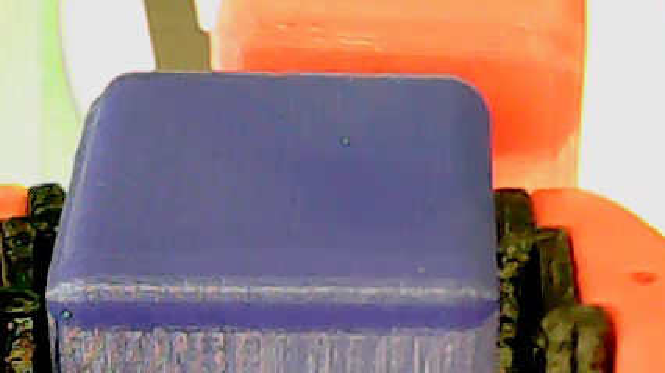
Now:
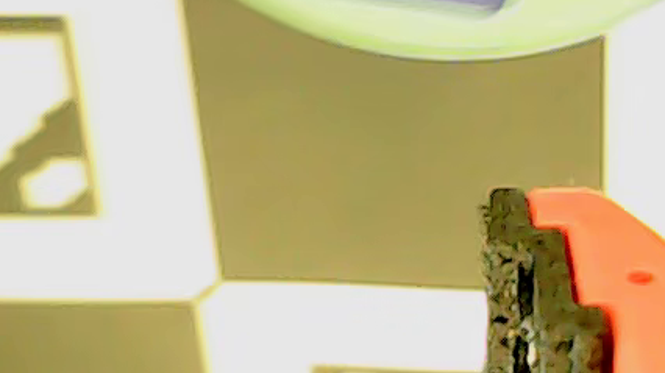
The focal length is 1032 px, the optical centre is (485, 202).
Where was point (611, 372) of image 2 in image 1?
on the gripper
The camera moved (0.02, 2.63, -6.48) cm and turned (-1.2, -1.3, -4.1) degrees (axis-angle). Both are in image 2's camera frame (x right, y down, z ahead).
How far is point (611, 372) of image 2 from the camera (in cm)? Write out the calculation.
Same point in image 1: it moves with the camera, so can't triangulate
Depth by eye: about 10.3 cm
